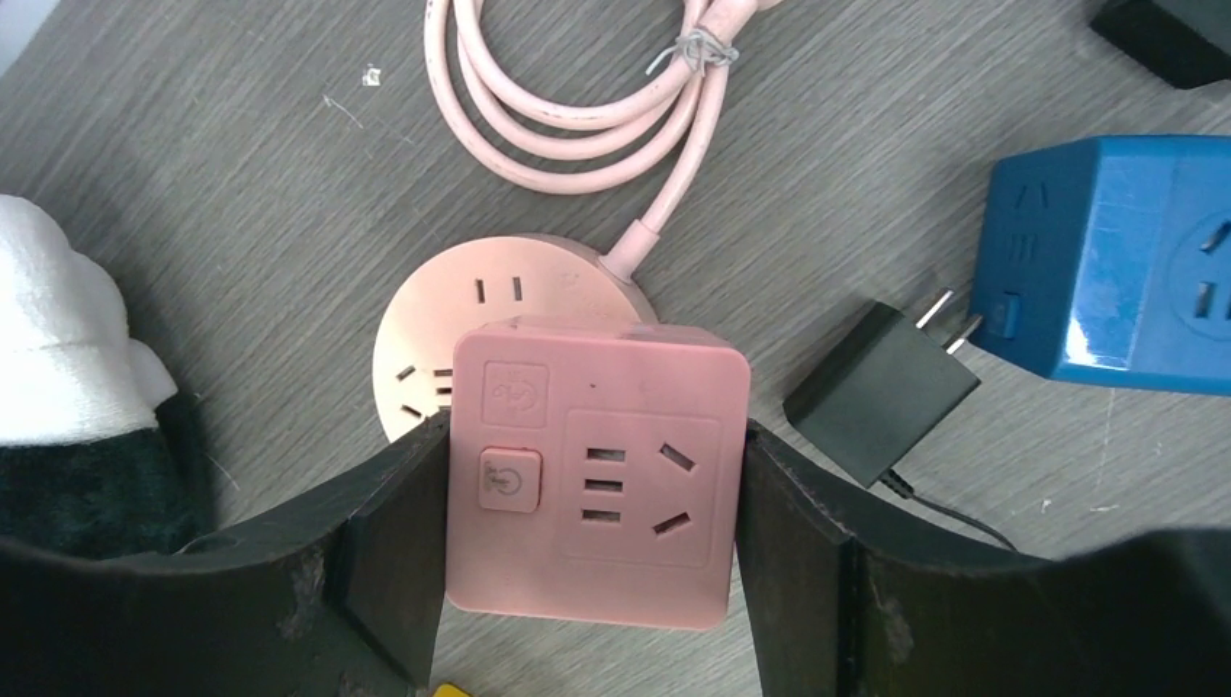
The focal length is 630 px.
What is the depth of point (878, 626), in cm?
6.8
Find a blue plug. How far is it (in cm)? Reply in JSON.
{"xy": [1101, 301], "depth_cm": 14.6}
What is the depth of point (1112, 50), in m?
0.186
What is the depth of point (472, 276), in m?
0.204
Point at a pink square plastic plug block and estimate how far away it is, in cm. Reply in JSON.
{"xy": [595, 442], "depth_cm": 12.2}
